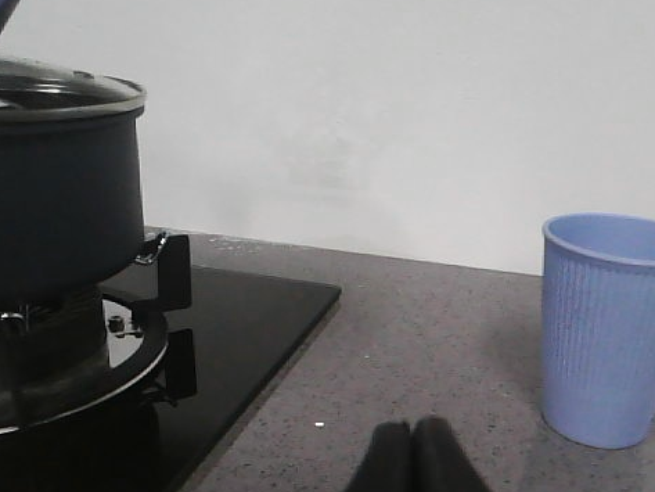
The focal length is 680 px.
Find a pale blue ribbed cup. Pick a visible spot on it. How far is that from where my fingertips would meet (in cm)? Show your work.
Where the fingertips would meet: pixel (427, 471), depth ~ 11.7 cm
Pale blue ribbed cup: pixel (619, 330), depth ~ 31.3 cm
Ahead = object depth - fingertip depth = 31.3 - 11.7 = 19.6 cm
Right of the fingertips ~ 9.3 cm
Down from the fingertips ~ -1.1 cm
Total distance = sqrt(ahead**2 + right**2 + down**2) = sqrt(19.6**2 + 9.3**2 + (-1.1)**2) = 21.7 cm
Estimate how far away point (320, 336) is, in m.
0.455
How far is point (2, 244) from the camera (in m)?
0.294
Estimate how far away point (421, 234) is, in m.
0.599
